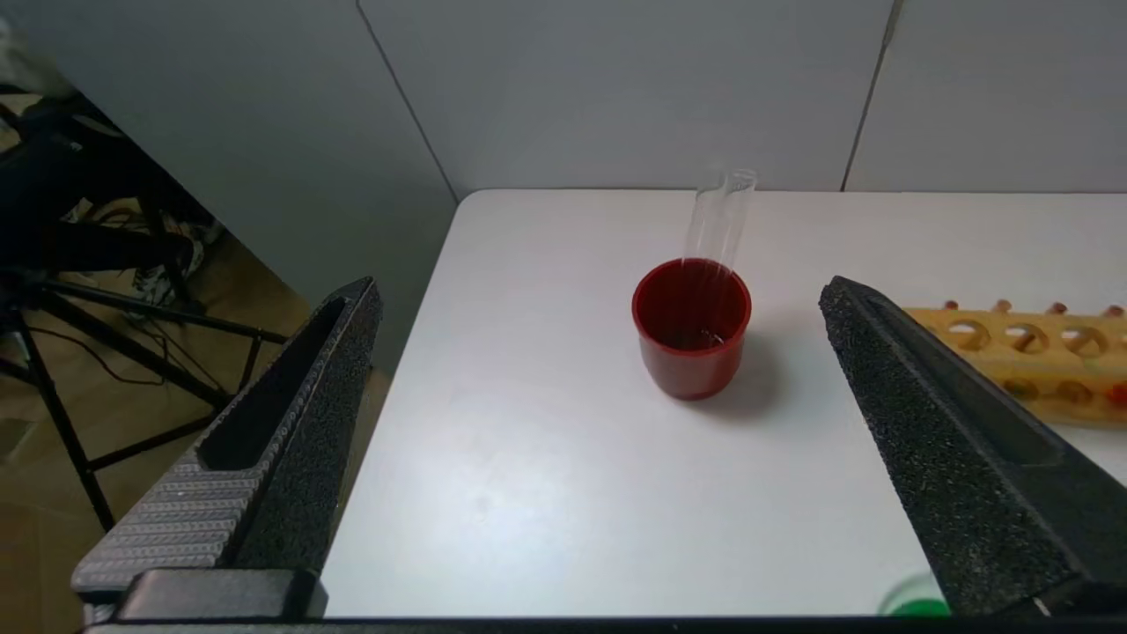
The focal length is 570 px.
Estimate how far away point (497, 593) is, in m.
0.411
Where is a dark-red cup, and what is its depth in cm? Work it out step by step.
Location: (690, 306)
Edge pixels: (680, 259), (712, 394)
Size in pixels = √((712 - 680)² + (394 - 259)²) = 139 px
Actual size ≈ 10.8 cm
Distance = focal length × actual size / size in pixels = 570 × 10.8 / 139 = 44.3 cm
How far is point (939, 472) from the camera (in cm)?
8.6
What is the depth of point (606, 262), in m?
0.552
